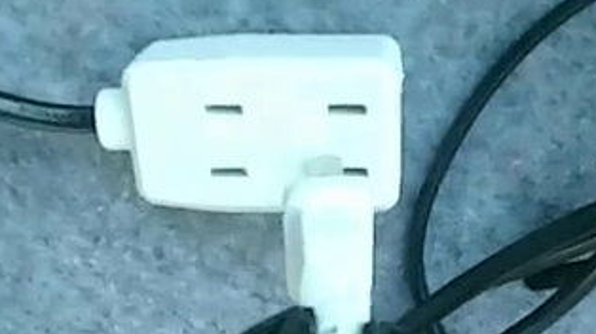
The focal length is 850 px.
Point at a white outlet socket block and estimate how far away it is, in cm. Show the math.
Pixel: (223, 118)
Endpoints: (95, 123), (401, 123)
Size in pixels = 401 − 95 = 306 px
Real size ≈ 5.8 cm
Distance = focal length × real size ÷ size in pixels = 850 × 5.8 ÷ 306 = 16.1 cm
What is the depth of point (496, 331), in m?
0.193
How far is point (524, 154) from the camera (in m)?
0.173
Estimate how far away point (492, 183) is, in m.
0.175
